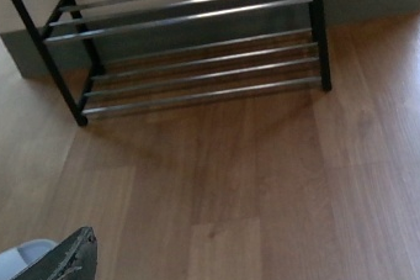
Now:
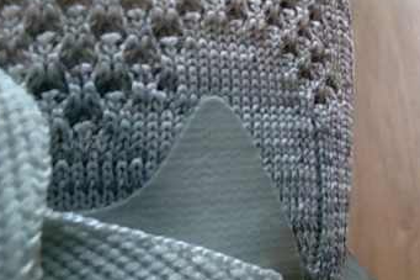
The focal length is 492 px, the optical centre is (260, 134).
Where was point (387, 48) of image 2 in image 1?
[372, 191]
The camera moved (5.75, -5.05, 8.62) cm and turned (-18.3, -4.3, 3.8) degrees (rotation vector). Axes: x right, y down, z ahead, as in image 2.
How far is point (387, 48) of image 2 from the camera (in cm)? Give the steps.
Same point in image 1: (372, 191)
Lens distortion: small
Corrected for the turn = (372, 191) rotated by (18.3, 4.3, -3.8) degrees = (412, 23)
Disparity in x = 412 - 387 = 25 px
Pixels from centre = 412 - 260 = 152 px
Depth = (focal length × move right - pixels from centre × move ahead) / disparity = (492 × 5.75 - 152 × 8.62) / 25 = (2829 - 1310.24) / 25 = 1518.76 / 25 = 60.8 cm
